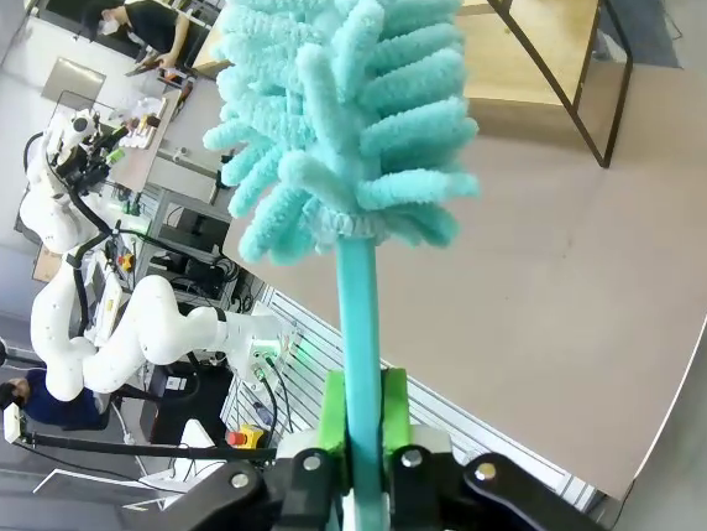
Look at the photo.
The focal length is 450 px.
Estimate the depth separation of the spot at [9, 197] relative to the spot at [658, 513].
roughly 391 centimeters
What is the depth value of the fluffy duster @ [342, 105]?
roughly 11 centimeters
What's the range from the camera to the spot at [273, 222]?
roughly 12 centimeters
